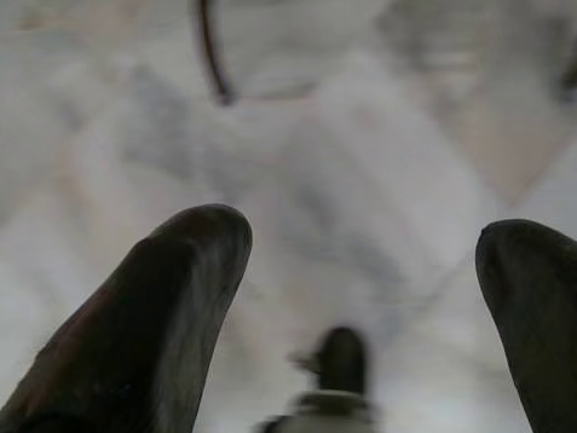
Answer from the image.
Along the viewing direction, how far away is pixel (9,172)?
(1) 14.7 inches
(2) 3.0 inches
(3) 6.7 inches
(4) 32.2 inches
4

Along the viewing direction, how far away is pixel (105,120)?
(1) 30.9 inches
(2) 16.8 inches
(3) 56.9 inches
1

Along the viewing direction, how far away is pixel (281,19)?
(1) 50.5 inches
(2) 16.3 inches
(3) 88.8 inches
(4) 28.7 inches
4

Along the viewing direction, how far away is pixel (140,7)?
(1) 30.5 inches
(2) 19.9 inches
1

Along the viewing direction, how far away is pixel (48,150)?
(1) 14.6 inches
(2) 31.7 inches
2

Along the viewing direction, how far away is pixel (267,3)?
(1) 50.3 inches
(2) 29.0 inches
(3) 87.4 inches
2

